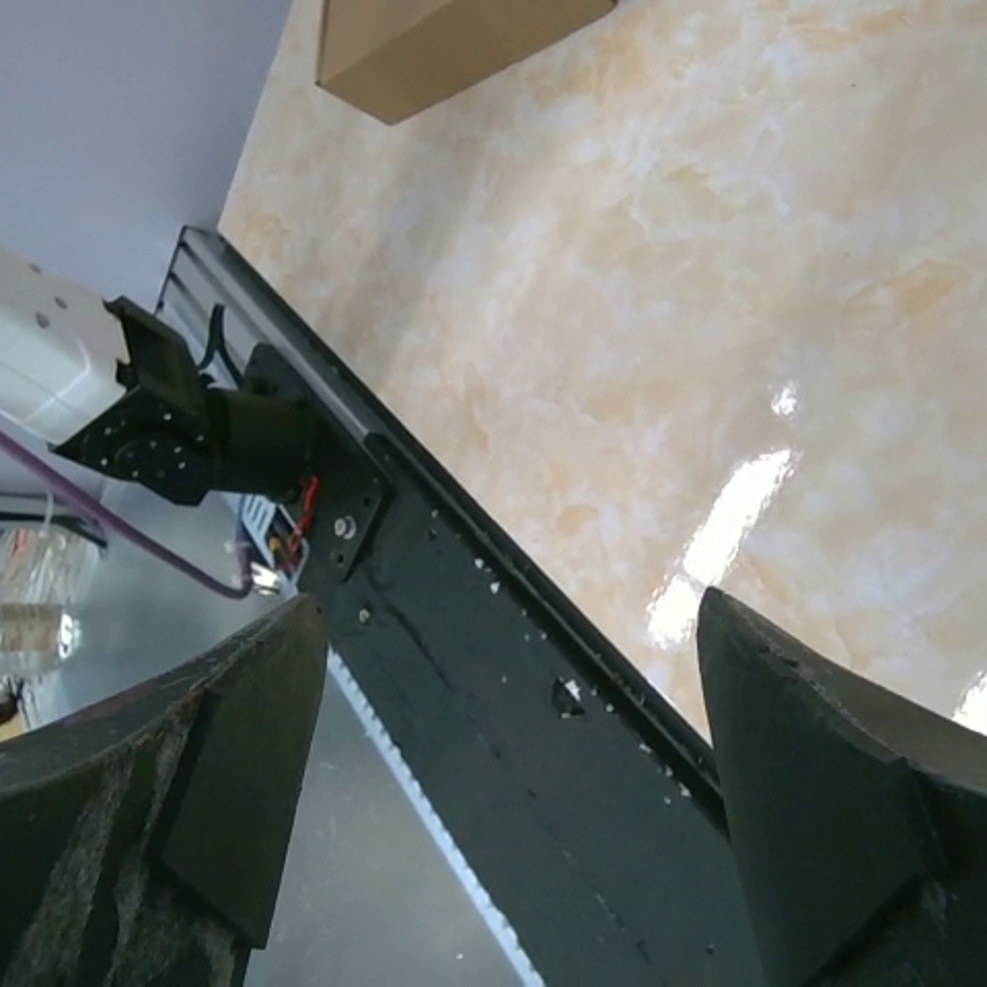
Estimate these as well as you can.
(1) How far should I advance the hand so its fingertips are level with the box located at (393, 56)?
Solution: 36.8cm
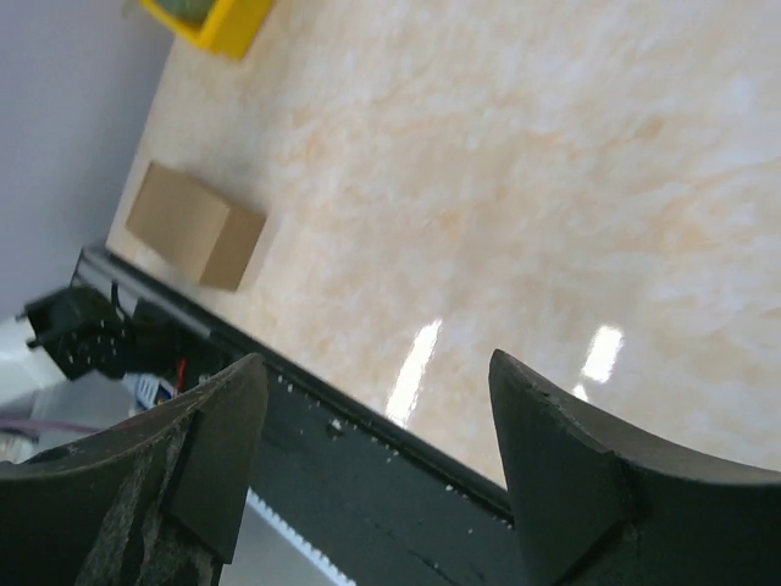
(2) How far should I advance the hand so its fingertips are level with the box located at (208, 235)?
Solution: 29.3cm
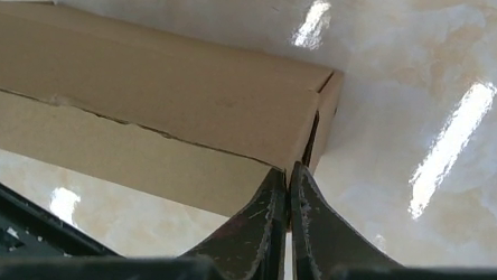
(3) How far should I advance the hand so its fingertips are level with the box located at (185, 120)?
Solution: 1.6cm
